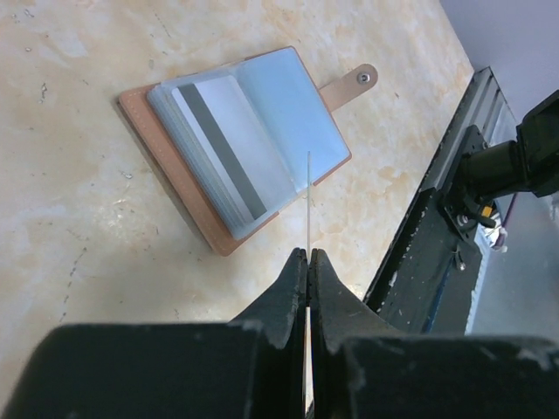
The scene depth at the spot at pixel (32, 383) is 3.2 centimeters.
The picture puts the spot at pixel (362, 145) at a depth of 34.2 centimeters.
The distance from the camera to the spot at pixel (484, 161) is 43.0 centimeters.
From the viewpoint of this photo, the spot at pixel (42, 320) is 16.4 centimeters away.
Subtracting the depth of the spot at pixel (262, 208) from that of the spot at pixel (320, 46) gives 10.7 centimeters.
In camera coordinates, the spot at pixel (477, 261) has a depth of 42.6 centimeters.
